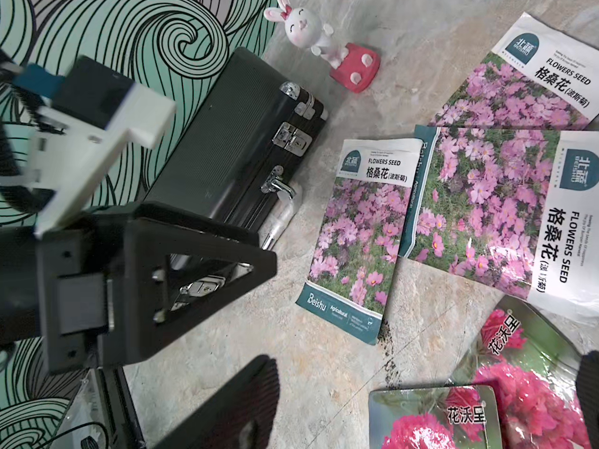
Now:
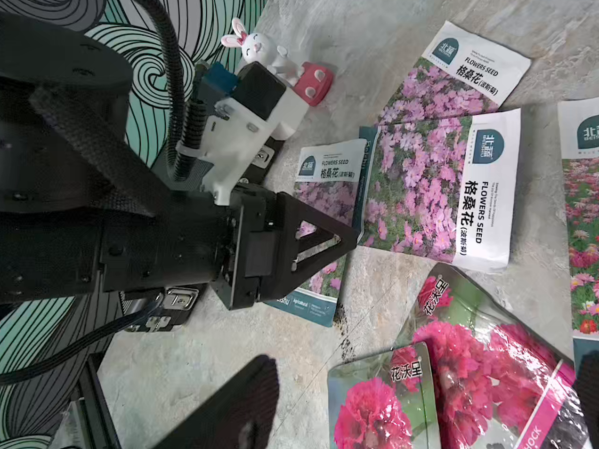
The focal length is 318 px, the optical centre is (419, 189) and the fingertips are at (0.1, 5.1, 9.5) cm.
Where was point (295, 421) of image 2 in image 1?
[330, 440]
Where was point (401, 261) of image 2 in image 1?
[459, 284]
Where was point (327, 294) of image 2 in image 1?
[371, 308]
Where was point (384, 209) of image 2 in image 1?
[442, 223]
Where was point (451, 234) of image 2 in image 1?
[527, 265]
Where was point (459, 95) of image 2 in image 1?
[540, 102]
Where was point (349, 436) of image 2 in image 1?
out of view
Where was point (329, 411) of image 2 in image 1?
[371, 438]
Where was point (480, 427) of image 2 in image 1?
out of view
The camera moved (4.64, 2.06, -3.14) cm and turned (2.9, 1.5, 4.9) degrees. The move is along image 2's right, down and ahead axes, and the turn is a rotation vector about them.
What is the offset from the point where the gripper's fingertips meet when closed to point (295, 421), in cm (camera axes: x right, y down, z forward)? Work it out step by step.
In image 1: (330, 440)
Lens distortion: small
Without the rotation = (330, 440) rotated by (-2.9, -1.5, -4.9) degrees = (341, 477)
Shift in y = 477 − 421 = 56 px
Pixels from centre = 477 − 189 = 288 px
Depth = (focal length × move down − pixels from centre × move ahead) / shift = (318 × 2.06 − 288 × (-3.14)) / 56 = (655.08 − (-904.32)) / 56 = 1559.4 / 56 = 27.8 cm
Right of the camera ≈ -11.0 cm
Down from the camera ≈ 19.0 cm
From the fingertips = (right, down, depth) − fingertips = (-11.0, 19.0, 27.8) − (0.1, 5.1, 9.5) = (-11.1, 13.9, 18.3) cm
Between the fingers? no
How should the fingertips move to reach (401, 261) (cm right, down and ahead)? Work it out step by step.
In image 1: (459, 284)
Lens distortion: small
Without the rotation = (459, 284) rotated by (-2.9, -1.5, -4.9) degrees = (460, 298)
Shift in x = 460 − 401 = 59 px
Pixels from centre = 460 − 419 = 41 px
Depth = (focal length × move right − pixels from centre × move ahead) / shift = (318 × 4.64 − 41 × (-3.14)) / 59 = (1475.52 − (-128.74)) / 59 = 1604.26 / 59 = 27.2 cm
Right of the camera ≈ -1.5 cm
Down from the camera ≈ 5.8 cm
From the fingertips = (right, down, depth) − fingertips = (-1.5, 5.8, 27.2) − (0.1, 5.1, 9.5) = (-1.6, 0.7, 17.7) cm
Between the fingers? no
